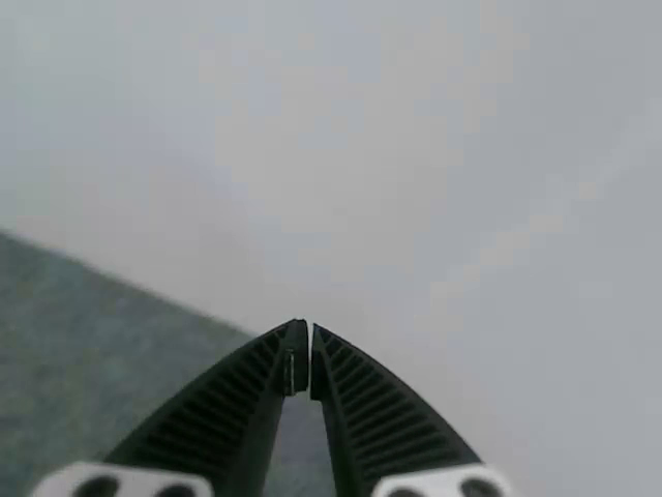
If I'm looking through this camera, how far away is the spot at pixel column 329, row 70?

roughly 454 millimetres

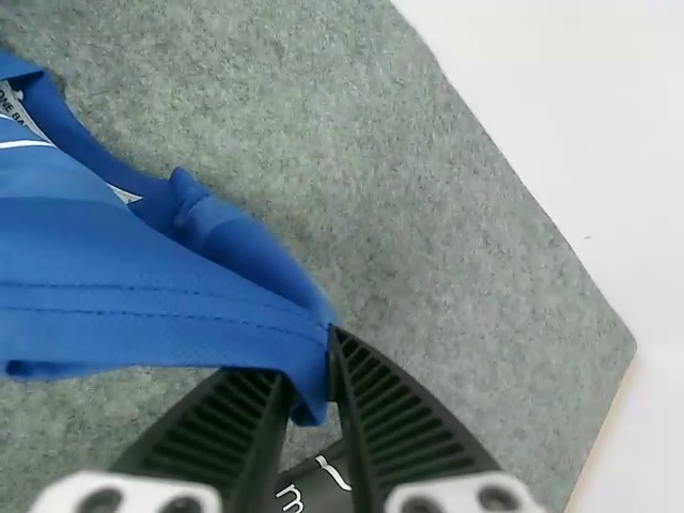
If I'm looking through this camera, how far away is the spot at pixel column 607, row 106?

roughly 339 millimetres

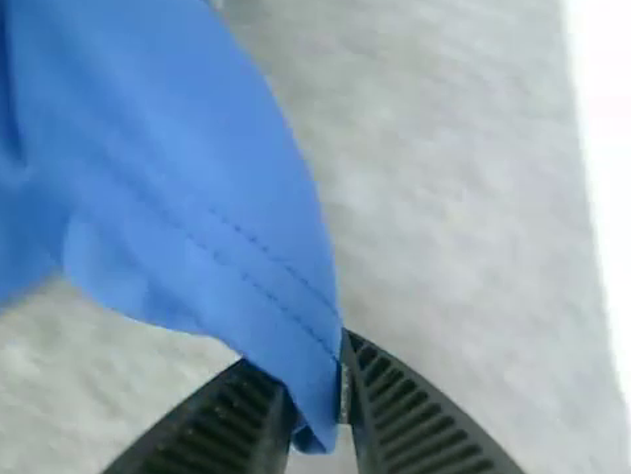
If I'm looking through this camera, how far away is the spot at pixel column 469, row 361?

roughly 317 millimetres

